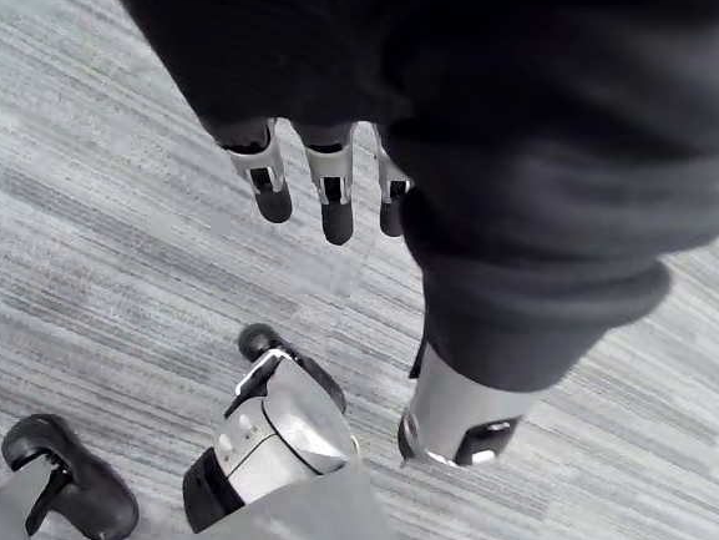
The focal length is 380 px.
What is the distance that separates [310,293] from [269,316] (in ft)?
0.216

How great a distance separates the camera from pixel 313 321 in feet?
1.817

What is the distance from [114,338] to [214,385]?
141 mm

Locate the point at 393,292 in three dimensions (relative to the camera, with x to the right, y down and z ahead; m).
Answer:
(0.050, 0.036, 0.581)

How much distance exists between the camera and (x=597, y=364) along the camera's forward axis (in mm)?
658

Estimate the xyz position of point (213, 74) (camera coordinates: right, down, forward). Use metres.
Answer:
(-0.029, -0.039, 0.080)

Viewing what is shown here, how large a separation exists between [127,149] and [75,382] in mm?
310

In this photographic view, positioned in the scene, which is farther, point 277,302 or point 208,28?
point 277,302

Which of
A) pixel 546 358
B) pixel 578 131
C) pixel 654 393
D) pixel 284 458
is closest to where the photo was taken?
pixel 578 131

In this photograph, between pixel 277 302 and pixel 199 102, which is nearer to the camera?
pixel 199 102

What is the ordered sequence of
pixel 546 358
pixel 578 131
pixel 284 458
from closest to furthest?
pixel 578 131
pixel 546 358
pixel 284 458

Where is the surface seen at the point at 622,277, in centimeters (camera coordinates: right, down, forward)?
(4.8, 0.1, 6.6)

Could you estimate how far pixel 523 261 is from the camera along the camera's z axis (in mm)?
62

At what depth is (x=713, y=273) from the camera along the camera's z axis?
28.97 inches

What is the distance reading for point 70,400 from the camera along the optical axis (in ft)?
1.605

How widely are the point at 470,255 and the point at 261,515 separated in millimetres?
187

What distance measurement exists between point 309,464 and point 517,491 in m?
0.539

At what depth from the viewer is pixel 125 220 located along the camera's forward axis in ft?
1.716

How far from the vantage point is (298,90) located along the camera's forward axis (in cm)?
7.9

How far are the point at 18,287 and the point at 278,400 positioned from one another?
44.0 cm

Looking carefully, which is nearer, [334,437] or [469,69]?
[469,69]

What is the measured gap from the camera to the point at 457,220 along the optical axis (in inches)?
2.48

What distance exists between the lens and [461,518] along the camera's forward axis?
0.584 metres
